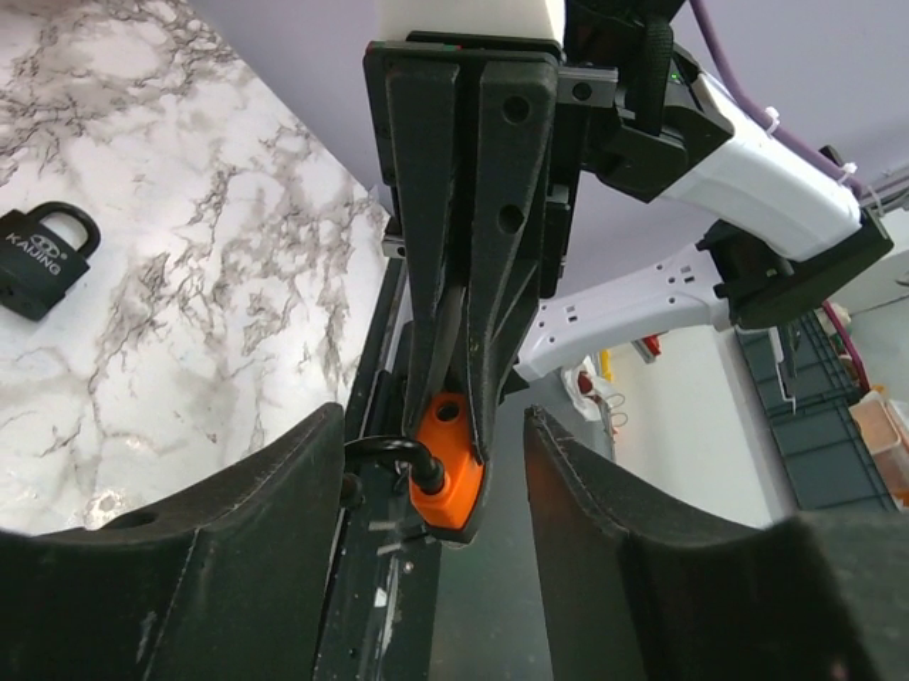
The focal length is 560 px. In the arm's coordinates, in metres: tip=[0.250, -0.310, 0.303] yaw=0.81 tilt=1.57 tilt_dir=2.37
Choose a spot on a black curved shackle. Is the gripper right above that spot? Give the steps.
Black curved shackle: pixel (49, 209)
Spot straight below the gripper: (19, 603)
Gap right in the picture: about -0.093 m (measured in the arm's xy plane; from this camera angle, the point appears right of the landing spot)
Gap up in the picture: about 0.222 m
Picture right, in the arm's axes = (cos(yaw), sin(yaw)) = (cos(0.81), sin(0.81)) = (0.689, 0.724)
Picture up, in the arm's axes = (-sin(yaw), cos(yaw)) = (-0.724, 0.689)
Move = gap right * picture right + gap up * picture up = -0.093 * (0.689, 0.724) + 0.222 * (-0.724, 0.689) = (-0.225, 0.086) m
Goal = tip + move = (0.250, -0.310) + (-0.225, 0.086) = (0.025, -0.224) m
Distance to move = sqrt((-0.225)^2 + 0.086^2) = 0.241 m
Lined up (within 0.02 m)? 0.241 >= 0.02, so no
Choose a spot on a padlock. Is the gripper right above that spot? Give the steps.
Padlock: pixel (39, 266)
Spot straight below the gripper: (19, 603)
Gap right in the picture: about -0.080 m (measured in the arm's xy plane; from this camera angle, the point appears right of the landing spot)
Gap up in the picture: about 0.170 m
Picture right, in the arm's axes = (cos(yaw), sin(yaw)) = (cos(0.81), sin(0.81)) = (0.689, 0.724)
Picture up, in the arm's axes = (-sin(yaw), cos(yaw)) = (-0.724, 0.689)
Move = gap right * picture right + gap up * picture up = -0.080 * (0.689, 0.724) + 0.170 * (-0.724, 0.689) = (-0.178, 0.059) m
Goal = tip + move = (0.250, -0.310) + (-0.178, 0.059) = (0.072, -0.251) m
Distance to move = sqrt((-0.178)^2 + 0.059^2) = 0.188 m
Lined up (within 0.02 m)? 0.188 >= 0.02, so no
